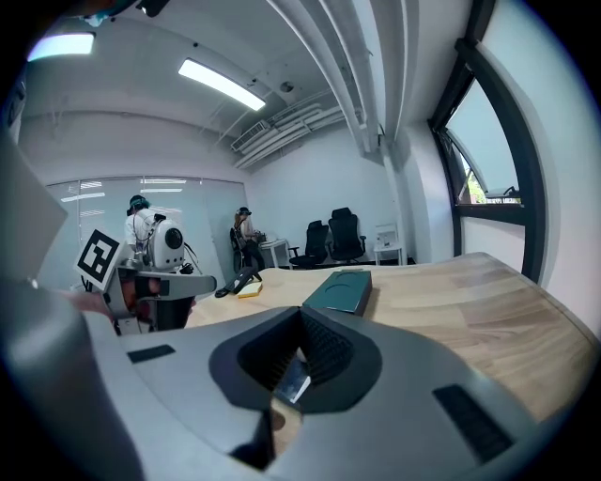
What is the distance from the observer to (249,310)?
52.1cm

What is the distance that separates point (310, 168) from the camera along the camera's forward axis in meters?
2.710

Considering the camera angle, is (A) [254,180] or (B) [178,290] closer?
(B) [178,290]

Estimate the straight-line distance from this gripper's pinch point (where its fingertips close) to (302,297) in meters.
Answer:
0.489

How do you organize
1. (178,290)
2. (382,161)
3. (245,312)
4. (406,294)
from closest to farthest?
(178,290)
(406,294)
(245,312)
(382,161)

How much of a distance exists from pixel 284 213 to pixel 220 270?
1.836 metres

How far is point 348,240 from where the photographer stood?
2.441m

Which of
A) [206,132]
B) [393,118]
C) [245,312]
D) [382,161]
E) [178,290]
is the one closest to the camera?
[178,290]

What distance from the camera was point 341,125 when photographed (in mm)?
2269

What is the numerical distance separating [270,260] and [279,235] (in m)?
0.722

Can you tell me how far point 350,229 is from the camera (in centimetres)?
241.5

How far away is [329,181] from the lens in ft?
8.501

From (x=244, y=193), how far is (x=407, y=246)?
12.213 feet

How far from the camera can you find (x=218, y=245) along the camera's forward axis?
2.711 m

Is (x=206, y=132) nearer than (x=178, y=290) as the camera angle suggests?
No

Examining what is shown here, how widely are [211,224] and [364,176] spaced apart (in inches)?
121.81

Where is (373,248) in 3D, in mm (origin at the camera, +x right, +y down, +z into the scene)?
(1320, 192, 2432)

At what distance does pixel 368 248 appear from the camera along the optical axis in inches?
97.34

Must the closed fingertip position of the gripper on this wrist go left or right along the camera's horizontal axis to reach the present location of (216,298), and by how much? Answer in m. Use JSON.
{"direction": "left", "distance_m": 0.464}

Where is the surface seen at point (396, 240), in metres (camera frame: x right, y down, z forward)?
(1.608, 0.034, 2.129)

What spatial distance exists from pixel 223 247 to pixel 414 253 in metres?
3.601

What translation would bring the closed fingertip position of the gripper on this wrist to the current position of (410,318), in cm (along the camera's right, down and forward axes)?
(28.8, 15.2, 17.6)

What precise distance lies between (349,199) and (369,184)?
44.1cm

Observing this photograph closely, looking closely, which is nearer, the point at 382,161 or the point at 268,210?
the point at 382,161

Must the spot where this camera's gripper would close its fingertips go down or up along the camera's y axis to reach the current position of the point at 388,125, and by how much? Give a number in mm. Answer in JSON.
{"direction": "up", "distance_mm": 1457}

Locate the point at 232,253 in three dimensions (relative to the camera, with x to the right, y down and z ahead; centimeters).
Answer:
(-152.5, 33.7, 296.9)

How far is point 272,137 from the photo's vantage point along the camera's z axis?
2.414 m
